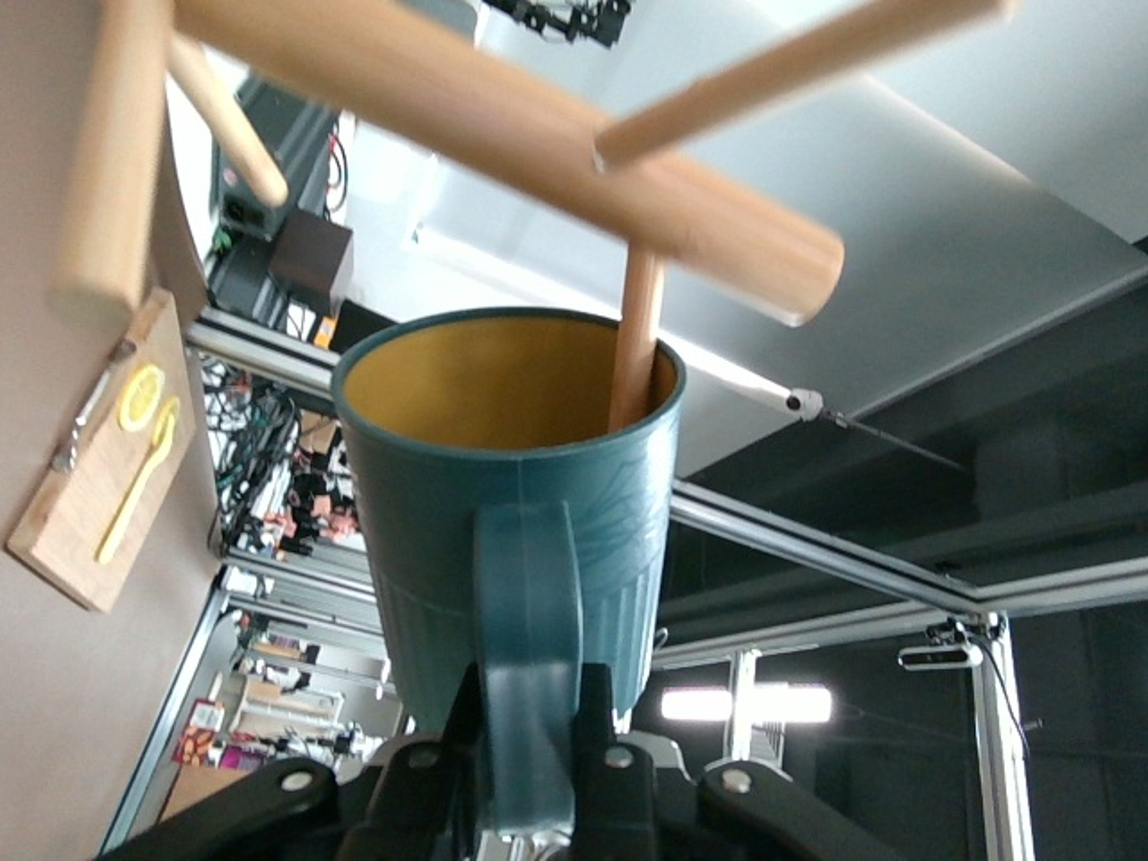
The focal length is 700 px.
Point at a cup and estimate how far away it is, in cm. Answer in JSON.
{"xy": [506, 522], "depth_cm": 12.7}
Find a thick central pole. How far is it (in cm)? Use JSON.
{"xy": [522, 135], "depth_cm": 15.9}
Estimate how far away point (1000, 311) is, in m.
3.306
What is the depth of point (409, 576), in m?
0.145
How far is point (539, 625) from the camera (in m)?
0.118
